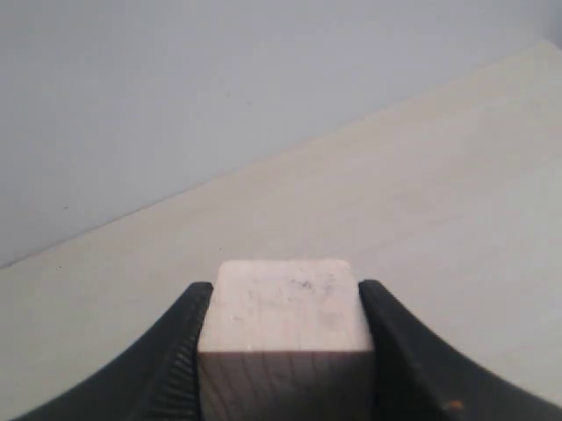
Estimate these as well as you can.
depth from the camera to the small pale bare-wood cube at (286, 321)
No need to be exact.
4 inches
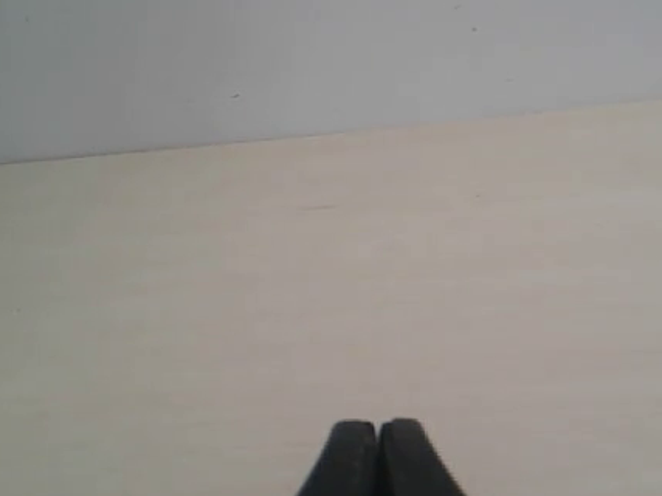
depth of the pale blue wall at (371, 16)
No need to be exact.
25 inches
